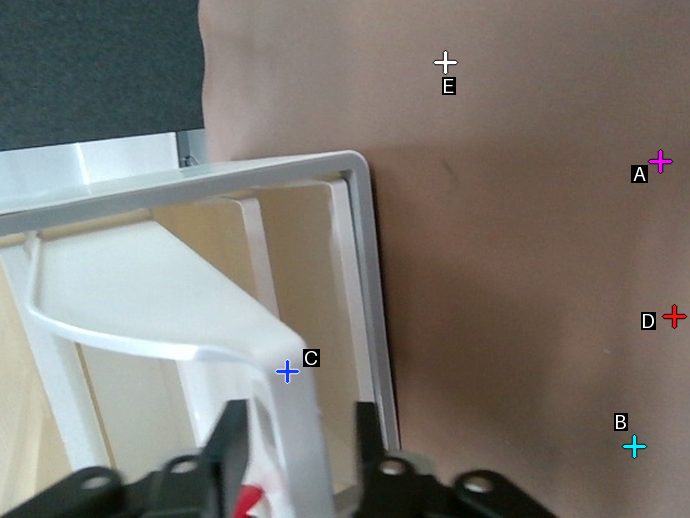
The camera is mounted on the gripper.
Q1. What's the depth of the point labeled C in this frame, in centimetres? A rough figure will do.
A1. 17 cm.

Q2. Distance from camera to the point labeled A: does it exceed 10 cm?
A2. Yes.

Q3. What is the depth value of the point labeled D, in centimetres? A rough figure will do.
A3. 18 cm.

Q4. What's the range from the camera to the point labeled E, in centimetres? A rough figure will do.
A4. 26 cm.

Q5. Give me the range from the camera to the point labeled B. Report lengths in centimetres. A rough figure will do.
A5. 21 cm.

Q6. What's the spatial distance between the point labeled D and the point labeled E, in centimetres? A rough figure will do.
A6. 16 cm.

